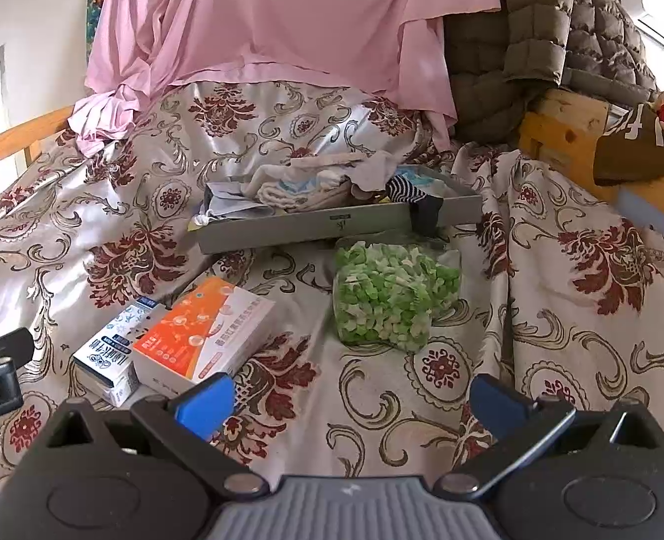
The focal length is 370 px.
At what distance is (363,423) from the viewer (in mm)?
278

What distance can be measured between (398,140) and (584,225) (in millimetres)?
421

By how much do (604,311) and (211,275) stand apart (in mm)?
429

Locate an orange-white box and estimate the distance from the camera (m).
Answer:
(204, 330), 0.303 m

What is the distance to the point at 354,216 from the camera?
0.418 meters

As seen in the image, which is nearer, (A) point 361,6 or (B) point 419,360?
(B) point 419,360

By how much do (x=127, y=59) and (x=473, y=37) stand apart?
102.9 cm

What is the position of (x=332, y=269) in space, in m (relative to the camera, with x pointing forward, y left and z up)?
(0.449, -0.001, 0.000)

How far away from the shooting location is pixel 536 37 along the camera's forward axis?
21.50 inches

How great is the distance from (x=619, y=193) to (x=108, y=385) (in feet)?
2.289

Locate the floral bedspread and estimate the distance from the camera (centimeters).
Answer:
(571, 340), 28.9 centimeters

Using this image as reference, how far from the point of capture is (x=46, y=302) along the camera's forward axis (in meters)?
0.311

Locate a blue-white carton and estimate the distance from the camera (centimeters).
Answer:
(112, 345), 28.4 centimeters

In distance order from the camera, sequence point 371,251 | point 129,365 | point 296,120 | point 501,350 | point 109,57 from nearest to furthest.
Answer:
point 129,365
point 501,350
point 371,251
point 296,120
point 109,57

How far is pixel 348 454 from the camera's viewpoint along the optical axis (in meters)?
0.253

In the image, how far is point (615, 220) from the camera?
1.230 feet

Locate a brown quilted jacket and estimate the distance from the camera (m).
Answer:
(537,42), 0.541 m

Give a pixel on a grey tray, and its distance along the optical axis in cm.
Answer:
(328, 233), 42.7 cm

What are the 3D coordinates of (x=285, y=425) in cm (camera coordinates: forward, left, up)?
(27.3, 3.8, -12.3)

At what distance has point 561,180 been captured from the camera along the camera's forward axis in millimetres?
501

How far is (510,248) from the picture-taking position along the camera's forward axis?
405mm

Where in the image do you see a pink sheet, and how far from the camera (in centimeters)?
(273, 17), 90.4 centimeters

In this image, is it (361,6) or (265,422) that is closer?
(265,422)
